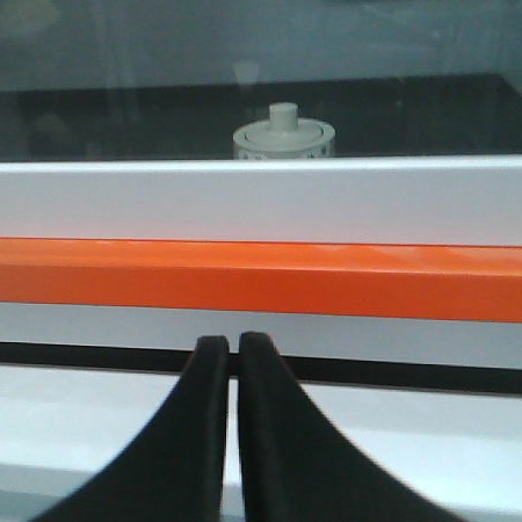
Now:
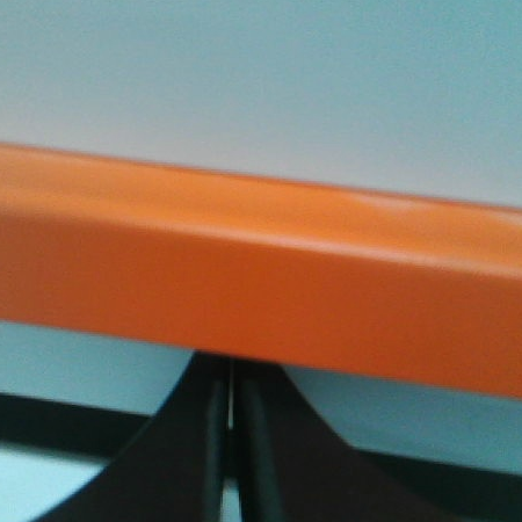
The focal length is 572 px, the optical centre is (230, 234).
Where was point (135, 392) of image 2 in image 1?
[225, 323]
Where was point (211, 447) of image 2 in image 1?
on the gripper
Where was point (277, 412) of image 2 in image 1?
on the gripper
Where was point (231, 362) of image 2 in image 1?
on the gripper
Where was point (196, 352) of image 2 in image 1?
on the gripper
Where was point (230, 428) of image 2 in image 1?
on the gripper
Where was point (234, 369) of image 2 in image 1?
on the gripper
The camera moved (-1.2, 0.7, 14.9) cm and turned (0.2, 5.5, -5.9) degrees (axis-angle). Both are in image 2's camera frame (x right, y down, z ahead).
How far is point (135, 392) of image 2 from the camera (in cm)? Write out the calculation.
Match in image 1: (225, 323)
Lens distortion: small
Corrected for the turn = (225, 323) rotated by (-0.2, -5.5, 5.9) degrees = (161, 322)
Shift in y = 322 − 392 = -70 px
Pixels from centre = 322 − 234 = 88 px
Depth = (focal length × move down − pixels from centre × move ahead) ÷ shift = (572 × 0.7 − 88 × 14.9) ÷ (-70) = (400.4 − 1311.2) ÷ (-70) = -910.8 ÷ (-70) = 13.0 cm
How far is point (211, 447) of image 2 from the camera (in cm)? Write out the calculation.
Match in image 1: it moves with the camera, so can't triangulate
Estimated depth ≈ 7.7 cm
